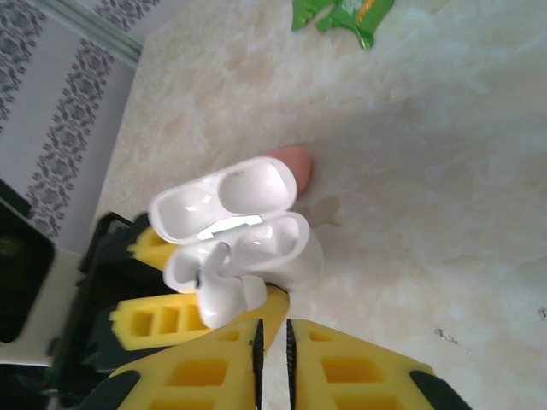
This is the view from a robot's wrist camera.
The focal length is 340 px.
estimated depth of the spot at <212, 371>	2.8 inches.
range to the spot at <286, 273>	4.6 inches.
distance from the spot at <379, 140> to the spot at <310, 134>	2.9 inches.
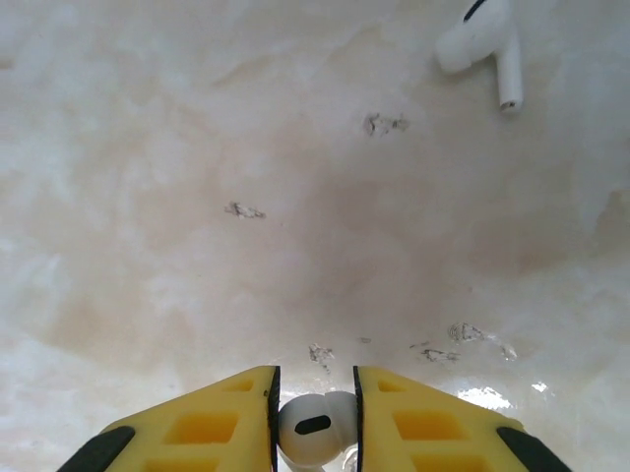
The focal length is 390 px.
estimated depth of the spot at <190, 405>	2.8 inches.
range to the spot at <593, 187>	4.5 inches.
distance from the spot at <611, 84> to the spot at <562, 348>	3.1 inches.
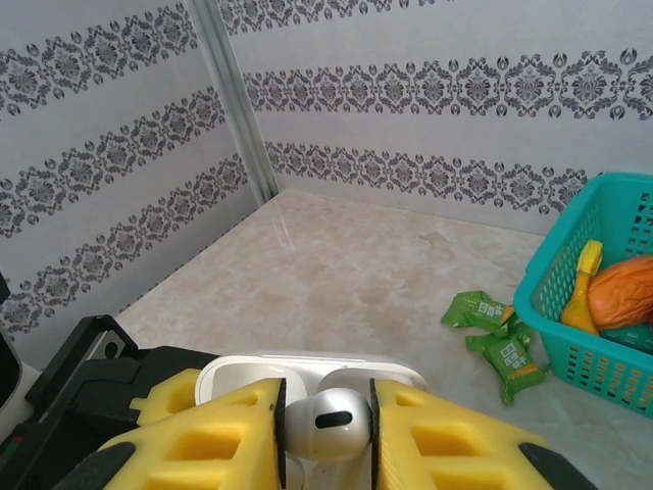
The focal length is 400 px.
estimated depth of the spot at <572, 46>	16.3 inches.
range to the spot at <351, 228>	26.7 inches.
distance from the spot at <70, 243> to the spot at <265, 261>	11.7 inches.
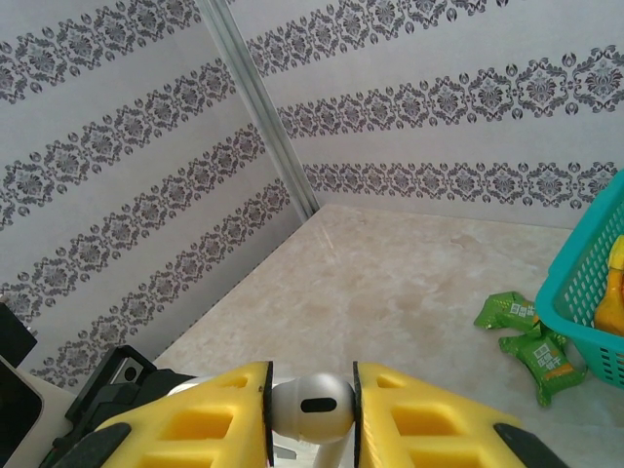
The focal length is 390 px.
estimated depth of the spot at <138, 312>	27.4 inches.
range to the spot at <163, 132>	26.8 inches.
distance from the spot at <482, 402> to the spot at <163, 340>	22.6 inches.
